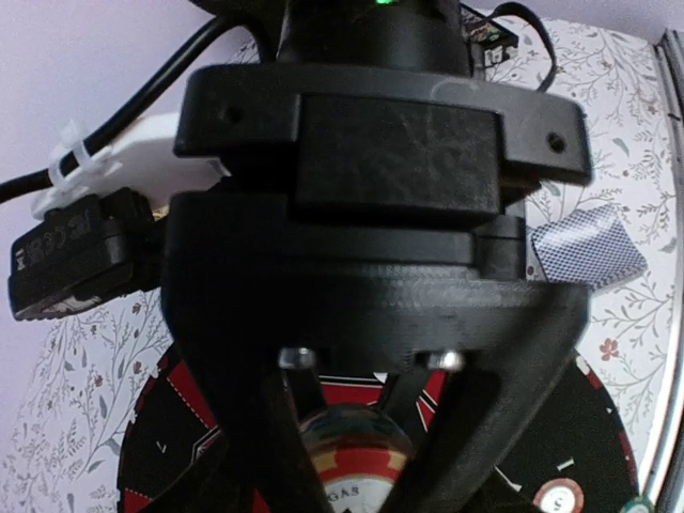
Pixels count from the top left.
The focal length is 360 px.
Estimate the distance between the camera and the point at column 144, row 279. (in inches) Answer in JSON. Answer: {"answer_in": 3.5}
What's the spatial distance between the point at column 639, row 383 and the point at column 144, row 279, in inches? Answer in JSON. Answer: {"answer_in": 12.6}
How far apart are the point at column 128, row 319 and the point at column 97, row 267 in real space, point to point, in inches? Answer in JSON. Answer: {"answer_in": 14.7}
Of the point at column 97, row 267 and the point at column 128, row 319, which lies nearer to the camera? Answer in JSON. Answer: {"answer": "point at column 97, row 267"}
